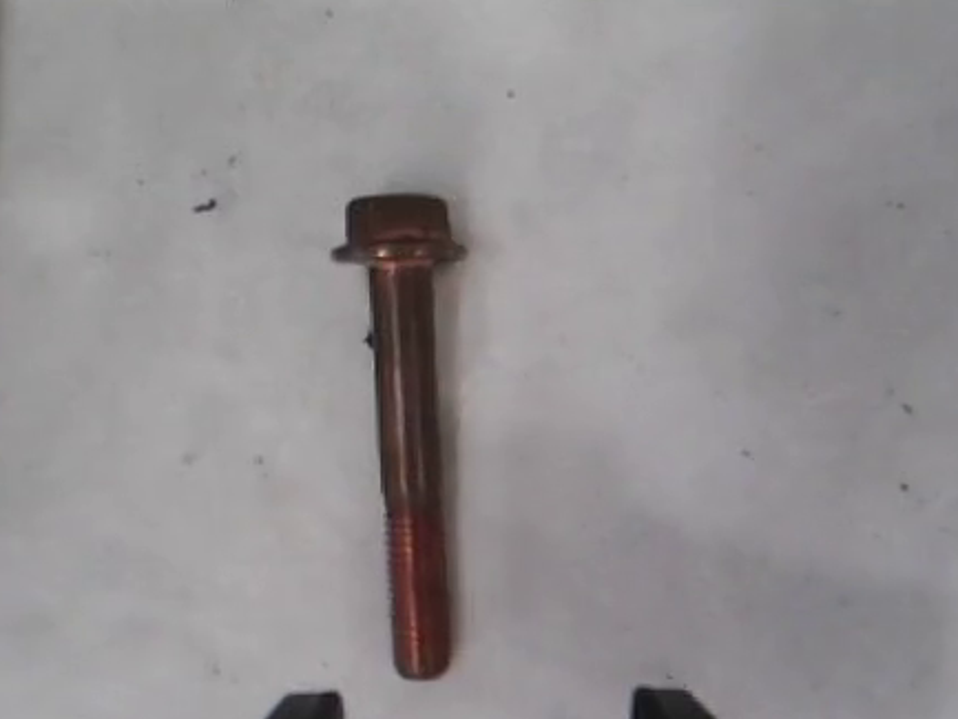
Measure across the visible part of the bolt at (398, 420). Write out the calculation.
Real span ≈ 7.7 cm
Opposite edges: (398, 195), (398, 669)
Apparent span = 669 − 195 = 474 px
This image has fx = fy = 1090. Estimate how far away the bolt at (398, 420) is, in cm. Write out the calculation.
Depth = focal length × real span / apparent span = 1090 × 7.7 / 474 = 17.7 cm
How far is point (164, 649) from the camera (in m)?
0.20
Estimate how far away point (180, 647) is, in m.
0.20
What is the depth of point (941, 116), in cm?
16.3
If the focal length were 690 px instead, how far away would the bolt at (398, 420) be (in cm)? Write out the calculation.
Depth = focal length × real span / apparent span = 690 × 7.7 / 474 = 11.2 cm
